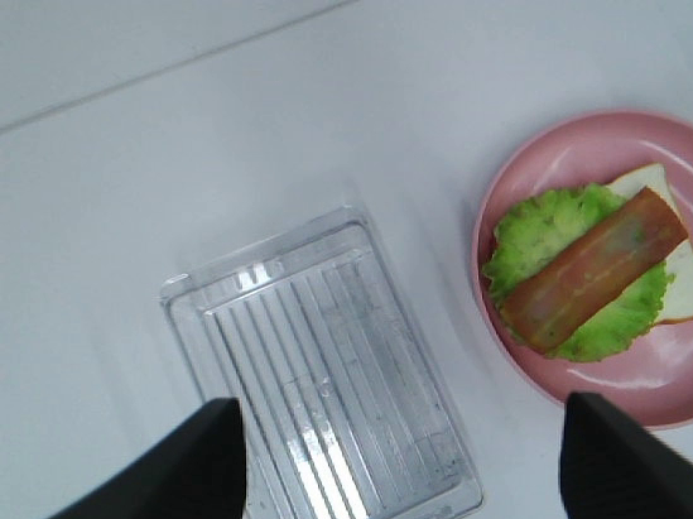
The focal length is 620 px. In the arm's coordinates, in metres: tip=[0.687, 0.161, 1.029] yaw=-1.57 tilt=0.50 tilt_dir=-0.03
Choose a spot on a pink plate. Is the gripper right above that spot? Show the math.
Pink plate: pixel (683, 371)
Going straight down, the gripper lands at: (382, 384)
Error right in the picture ≈ 0.202 m
Error up in the picture ≈ 0.011 m
Picture right, in the arm's axes = (cos(yaw), sin(yaw)) = (cos(-1.57), sin(-1.57)) = (0.001, -1.000)
Picture up, in the arm's axes = (-sin(yaw), cos(yaw)) = (1.000, 0.001)
Move = error right · picture right + error up · picture up = 0.202 · (0.001, -1.000) + 0.011 · (1.000, 0.001) = (0.011, -0.202) m
New position = tip + move = (0.687, 0.161) + (0.011, -0.202) = (0.698, -0.041) m
Distance to move = √(0.011² + (-0.202)²) = 0.202 m
Lined up (within 0.02 m)? 0.202 ≥ 0.02, so no
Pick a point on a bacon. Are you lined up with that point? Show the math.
Bacon: pixel (593, 270)
Going straight down, the gripper lands at: (382, 384)
Error right in the picture ≈ 0.132 m
Error up in the picture ≈ 0.074 m
Picture right, in the arm's axes = (cos(yaw), sin(yaw)) = (cos(-1.57), sin(-1.57)) = (0.001, -1.000)
Picture up, in the arm's axes = (-sin(yaw), cos(yaw)) = (1.000, 0.001)
Move = error right · picture right + error up · picture up = 0.132 · (0.001, -1.000) + 0.074 · (1.000, 0.001) = (0.074, -0.132) m
New position = tip + move = (0.687, 0.161) + (0.074, -0.132) = (0.761, 0.029) m
Distance to move = √(0.074² + (-0.132)²) = 0.151 m
Lined up (within 0.02 m)? 0.151 ≥ 0.02, so no
